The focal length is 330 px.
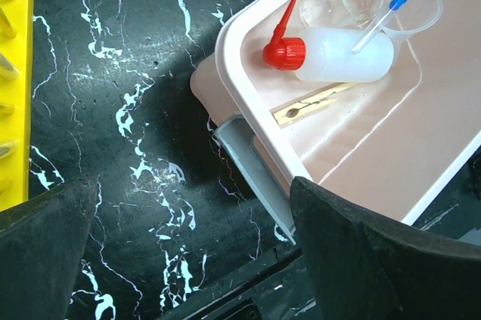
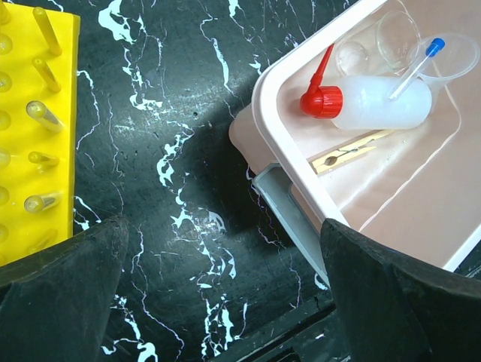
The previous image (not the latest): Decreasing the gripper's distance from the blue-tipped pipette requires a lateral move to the right.
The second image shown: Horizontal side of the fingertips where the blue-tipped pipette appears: right
